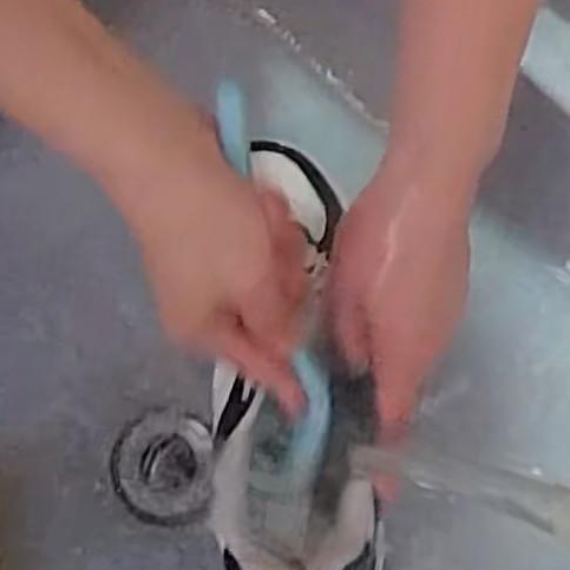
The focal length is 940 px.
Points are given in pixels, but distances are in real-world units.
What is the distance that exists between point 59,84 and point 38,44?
16 mm

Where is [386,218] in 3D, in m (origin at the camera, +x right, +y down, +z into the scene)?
(0.044, -0.029, 0.419)

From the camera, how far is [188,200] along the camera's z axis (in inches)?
14.21

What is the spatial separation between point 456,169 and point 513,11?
0.224 feet

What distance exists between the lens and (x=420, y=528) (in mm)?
543

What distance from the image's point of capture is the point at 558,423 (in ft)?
1.800

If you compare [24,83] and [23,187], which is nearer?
[24,83]

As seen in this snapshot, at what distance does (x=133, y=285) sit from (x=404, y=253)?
0.207 m

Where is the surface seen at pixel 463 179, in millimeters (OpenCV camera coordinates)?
(76, -45, 411)

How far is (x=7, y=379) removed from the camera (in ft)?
1.815

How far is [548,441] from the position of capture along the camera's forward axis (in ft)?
1.795

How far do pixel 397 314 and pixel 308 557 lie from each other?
4.82 inches

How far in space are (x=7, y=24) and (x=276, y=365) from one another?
0.615ft

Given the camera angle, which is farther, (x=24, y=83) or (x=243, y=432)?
(x=243, y=432)

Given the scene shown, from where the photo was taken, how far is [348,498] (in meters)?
0.462

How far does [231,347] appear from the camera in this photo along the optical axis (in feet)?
1.352

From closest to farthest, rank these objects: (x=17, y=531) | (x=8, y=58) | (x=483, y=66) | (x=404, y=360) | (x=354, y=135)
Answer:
(x=8, y=58) → (x=483, y=66) → (x=404, y=360) → (x=17, y=531) → (x=354, y=135)

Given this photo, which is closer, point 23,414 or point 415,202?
point 415,202

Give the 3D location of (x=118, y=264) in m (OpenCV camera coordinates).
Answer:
(-0.103, -0.012, 0.571)

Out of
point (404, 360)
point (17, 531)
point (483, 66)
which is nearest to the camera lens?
point (483, 66)

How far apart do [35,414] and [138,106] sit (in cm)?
26.1

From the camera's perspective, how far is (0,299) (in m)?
0.557

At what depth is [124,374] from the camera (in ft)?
1.831
